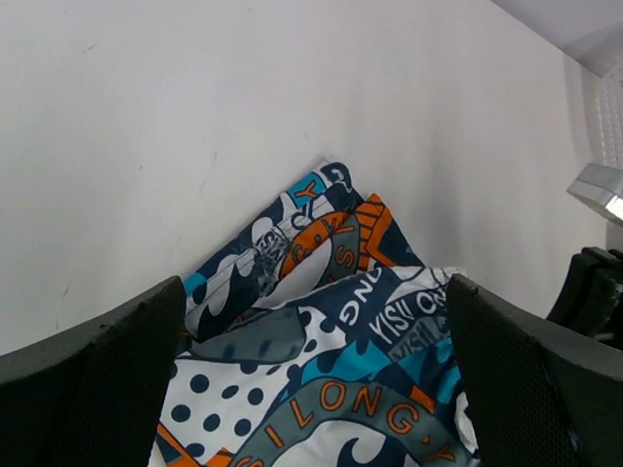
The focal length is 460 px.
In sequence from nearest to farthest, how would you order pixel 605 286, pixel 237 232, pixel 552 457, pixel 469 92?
1. pixel 552 457
2. pixel 605 286
3. pixel 237 232
4. pixel 469 92

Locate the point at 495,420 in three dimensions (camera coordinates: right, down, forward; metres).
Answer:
(0.043, 0.044, 0.107)

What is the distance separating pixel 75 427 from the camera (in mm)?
84

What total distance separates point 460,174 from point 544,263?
5.58 inches

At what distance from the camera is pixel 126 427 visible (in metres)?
0.105

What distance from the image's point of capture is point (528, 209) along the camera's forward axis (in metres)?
0.515

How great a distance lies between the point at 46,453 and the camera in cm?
7.5

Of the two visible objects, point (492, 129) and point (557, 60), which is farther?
point (557, 60)

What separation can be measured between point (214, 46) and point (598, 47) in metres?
0.579

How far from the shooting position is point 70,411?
82 millimetres

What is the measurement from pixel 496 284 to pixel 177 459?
1.080 ft

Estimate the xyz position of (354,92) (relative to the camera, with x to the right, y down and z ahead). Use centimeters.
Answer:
(4.0, -13.2, 43.1)

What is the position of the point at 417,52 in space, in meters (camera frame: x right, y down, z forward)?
(0.113, -0.196, 0.494)

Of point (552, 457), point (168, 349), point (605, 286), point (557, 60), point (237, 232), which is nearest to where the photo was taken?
point (552, 457)

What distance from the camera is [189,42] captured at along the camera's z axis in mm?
360

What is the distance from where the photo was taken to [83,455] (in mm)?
86

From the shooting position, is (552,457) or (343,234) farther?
(343,234)

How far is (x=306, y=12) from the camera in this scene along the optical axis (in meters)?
0.430

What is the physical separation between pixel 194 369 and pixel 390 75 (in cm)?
33.6

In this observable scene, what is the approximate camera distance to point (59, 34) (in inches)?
12.34

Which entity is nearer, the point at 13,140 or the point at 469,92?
the point at 13,140

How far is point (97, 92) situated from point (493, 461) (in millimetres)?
318

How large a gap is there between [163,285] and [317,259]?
0.746 ft
